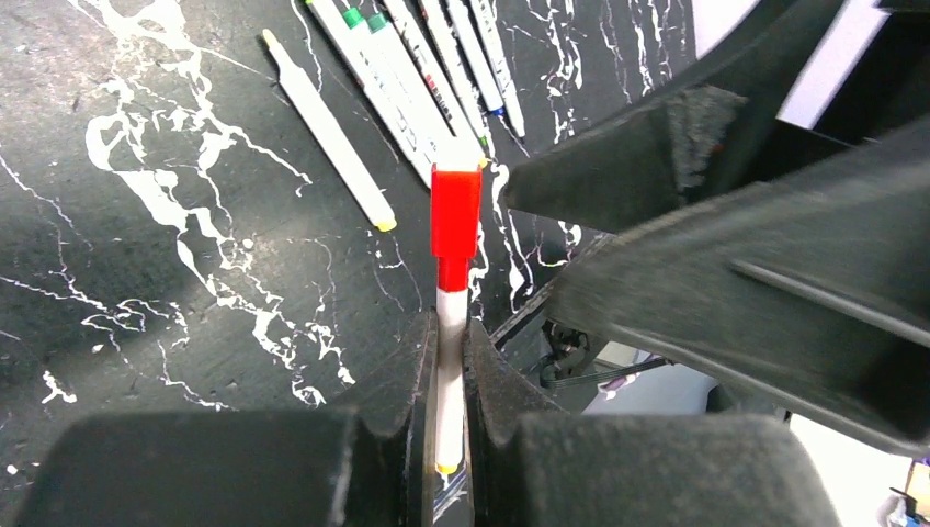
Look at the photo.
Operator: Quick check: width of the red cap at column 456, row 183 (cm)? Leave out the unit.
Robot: 1.2
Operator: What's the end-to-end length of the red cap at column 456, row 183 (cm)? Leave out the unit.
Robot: 3.4
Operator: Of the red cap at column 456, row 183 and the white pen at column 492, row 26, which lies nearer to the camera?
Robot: red cap
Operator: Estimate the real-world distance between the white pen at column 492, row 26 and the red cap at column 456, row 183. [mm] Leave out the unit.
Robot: 219
